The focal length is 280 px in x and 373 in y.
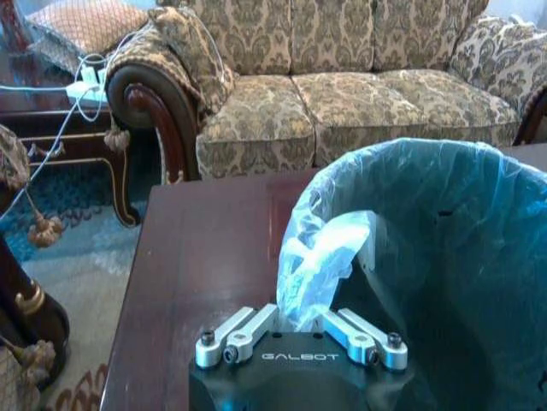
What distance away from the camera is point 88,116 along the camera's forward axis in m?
1.138

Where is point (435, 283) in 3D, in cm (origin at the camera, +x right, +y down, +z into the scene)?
(17.1, 6.2, 29.7)

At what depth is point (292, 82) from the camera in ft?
5.195

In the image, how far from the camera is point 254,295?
55.6cm

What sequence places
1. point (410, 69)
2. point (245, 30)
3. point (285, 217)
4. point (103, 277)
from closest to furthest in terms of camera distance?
point (285, 217)
point (103, 277)
point (245, 30)
point (410, 69)

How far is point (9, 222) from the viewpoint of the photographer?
141.6 centimetres

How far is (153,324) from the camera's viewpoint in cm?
51.4

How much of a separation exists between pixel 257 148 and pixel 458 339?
1001mm

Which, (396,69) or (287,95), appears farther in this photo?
(396,69)

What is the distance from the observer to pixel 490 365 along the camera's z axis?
0.262 metres

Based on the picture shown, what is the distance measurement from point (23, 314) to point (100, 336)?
281 mm

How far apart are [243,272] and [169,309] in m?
0.155

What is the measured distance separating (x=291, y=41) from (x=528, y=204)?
1557 mm

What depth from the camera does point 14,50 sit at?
1.499m

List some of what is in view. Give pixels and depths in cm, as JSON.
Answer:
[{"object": "whitish bag", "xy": [329, 256], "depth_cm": 18.6}, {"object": "side table", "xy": [51, 111], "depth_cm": 114.7}]

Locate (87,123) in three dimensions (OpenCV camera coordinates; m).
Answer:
(-0.811, -0.267, 1.176)

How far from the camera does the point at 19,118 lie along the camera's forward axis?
3.768ft
